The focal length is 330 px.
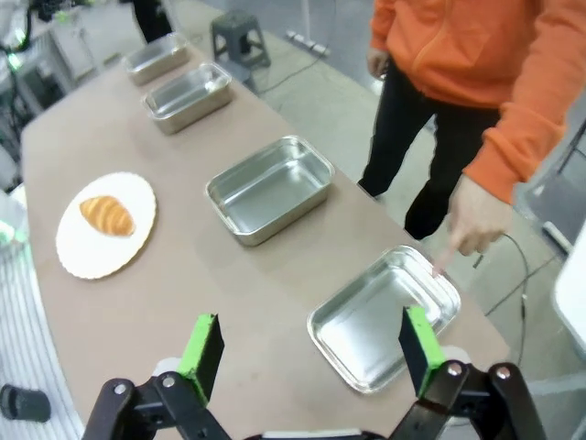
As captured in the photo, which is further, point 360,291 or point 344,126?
point 344,126

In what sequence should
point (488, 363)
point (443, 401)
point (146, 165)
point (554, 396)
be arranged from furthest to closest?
point (554, 396) > point (146, 165) > point (488, 363) > point (443, 401)

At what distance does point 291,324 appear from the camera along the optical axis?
1.456ft

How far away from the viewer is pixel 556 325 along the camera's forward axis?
1.15 metres

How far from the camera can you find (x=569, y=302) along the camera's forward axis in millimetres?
412

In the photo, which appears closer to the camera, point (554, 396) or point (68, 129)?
point (68, 129)

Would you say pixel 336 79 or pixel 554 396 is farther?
pixel 336 79

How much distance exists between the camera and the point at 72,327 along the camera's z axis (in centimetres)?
45.3

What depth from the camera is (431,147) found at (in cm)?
166.8

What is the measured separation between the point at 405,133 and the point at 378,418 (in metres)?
0.84

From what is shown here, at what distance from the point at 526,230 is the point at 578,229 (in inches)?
16.36

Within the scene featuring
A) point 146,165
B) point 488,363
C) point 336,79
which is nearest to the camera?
point 488,363

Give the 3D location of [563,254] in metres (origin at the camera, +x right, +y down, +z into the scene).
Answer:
(1.415, 0.144, 1.314)

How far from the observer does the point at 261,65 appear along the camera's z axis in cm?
217.0

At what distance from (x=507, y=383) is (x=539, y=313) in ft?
5.17

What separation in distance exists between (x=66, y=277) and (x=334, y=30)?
2128mm

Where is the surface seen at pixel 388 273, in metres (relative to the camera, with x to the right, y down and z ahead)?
(0.138, 0.067, 0.462)

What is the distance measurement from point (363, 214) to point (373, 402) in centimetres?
28.9

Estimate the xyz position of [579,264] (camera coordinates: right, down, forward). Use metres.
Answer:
(0.525, 0.069, 0.441)

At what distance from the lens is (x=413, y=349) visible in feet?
0.40

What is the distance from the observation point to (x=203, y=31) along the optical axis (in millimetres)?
2562

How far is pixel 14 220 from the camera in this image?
0.71 meters

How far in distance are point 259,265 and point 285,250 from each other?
4.5 centimetres
